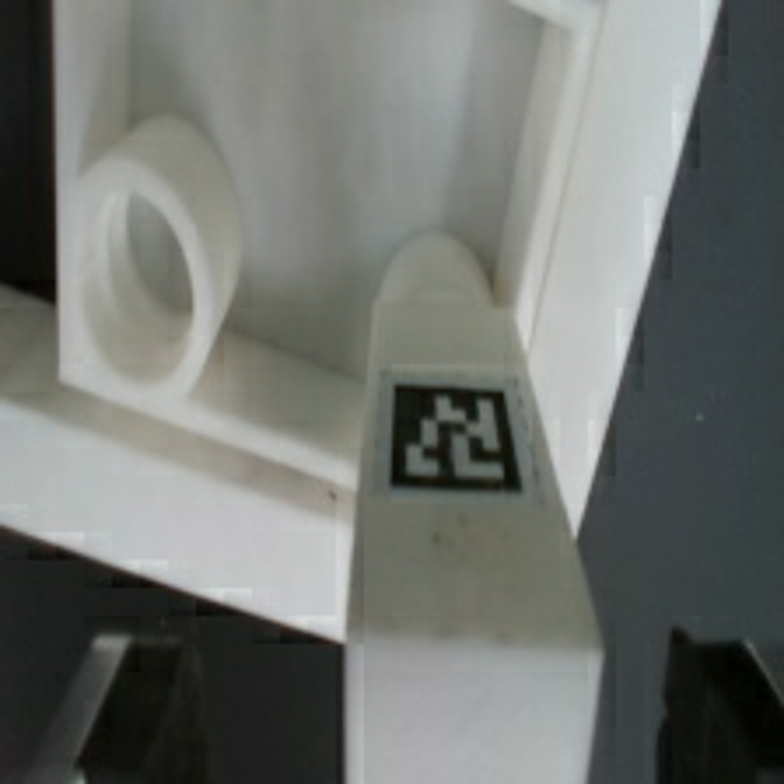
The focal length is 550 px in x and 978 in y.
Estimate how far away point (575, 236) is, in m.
0.120
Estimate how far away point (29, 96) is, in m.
0.140
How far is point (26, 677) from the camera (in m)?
0.186
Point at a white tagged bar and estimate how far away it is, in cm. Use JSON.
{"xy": [449, 432], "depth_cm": 9.7}
